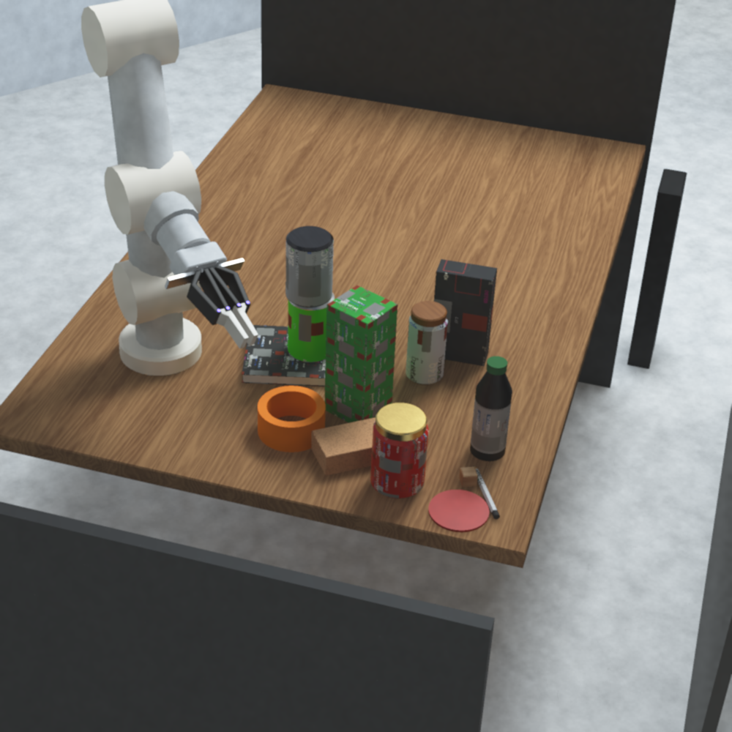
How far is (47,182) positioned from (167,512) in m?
1.460

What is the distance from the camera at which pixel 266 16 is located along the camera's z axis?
311.4 centimetres

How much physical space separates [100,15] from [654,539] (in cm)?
160.9

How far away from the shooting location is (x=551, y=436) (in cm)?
223.2

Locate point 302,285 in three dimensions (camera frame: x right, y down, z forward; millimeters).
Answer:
(-98, -124, 2241)

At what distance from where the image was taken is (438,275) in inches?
90.32

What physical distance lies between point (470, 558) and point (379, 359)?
86.7cm

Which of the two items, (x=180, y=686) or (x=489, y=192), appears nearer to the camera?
(x=180, y=686)

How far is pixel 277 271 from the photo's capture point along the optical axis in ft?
8.488

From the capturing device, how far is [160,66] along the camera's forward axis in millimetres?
2087

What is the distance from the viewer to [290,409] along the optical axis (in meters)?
2.244

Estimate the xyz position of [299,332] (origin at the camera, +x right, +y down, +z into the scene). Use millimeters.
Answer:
(-107, -53, 2302)

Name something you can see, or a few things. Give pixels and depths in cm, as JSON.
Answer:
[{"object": "jar", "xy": [399, 450], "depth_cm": 204.2}]

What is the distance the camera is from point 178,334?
7.622 feet

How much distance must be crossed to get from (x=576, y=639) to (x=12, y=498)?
119.7cm

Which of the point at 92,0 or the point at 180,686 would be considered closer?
the point at 180,686

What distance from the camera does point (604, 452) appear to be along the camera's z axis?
3213 mm

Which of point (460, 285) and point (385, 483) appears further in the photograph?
point (460, 285)
